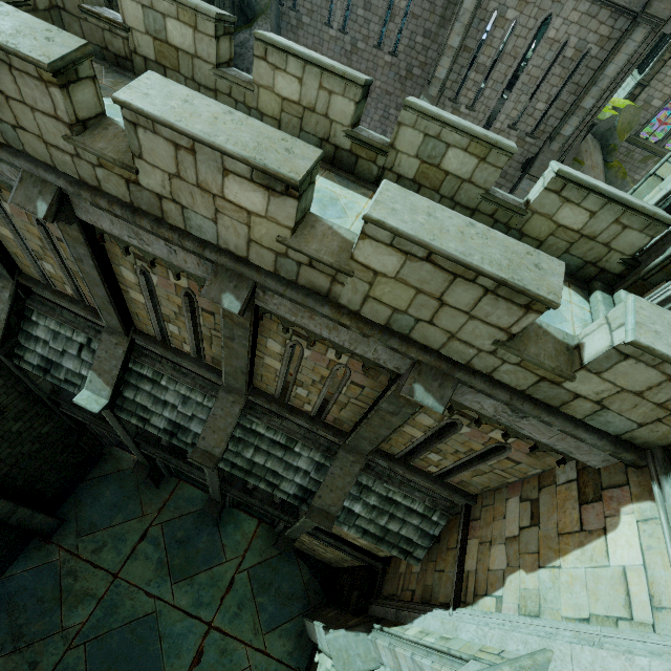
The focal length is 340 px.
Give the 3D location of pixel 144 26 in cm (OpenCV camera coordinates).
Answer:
(-356, -575, 625)

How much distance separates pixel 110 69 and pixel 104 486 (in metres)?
15.8

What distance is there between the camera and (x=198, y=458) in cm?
820

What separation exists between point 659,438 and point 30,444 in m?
16.9

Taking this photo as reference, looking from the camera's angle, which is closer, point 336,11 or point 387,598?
point 387,598

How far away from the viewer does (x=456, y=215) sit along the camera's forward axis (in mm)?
3705

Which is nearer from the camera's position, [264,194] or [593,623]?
[264,194]

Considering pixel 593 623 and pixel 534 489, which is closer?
pixel 593 623

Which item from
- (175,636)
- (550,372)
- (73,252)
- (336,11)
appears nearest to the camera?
(550,372)

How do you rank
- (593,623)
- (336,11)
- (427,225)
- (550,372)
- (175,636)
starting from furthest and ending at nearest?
(336,11), (175,636), (593,623), (550,372), (427,225)

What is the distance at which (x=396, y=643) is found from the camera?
7.50 meters

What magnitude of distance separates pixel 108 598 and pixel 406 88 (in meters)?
29.3

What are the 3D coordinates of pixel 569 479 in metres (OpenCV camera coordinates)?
(4.07, 2.51, 5.83)

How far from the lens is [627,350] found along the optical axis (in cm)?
354

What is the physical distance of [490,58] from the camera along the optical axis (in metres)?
15.6

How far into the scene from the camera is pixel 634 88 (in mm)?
25375

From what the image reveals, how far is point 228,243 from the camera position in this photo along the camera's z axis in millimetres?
4594

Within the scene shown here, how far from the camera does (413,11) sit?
704 inches

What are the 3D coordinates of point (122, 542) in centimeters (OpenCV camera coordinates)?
(-899, 872, 1413)

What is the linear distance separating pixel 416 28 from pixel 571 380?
22517 millimetres

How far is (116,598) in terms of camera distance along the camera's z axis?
13.1m

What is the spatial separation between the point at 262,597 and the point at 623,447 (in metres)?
15.4

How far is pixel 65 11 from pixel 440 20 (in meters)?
18.7
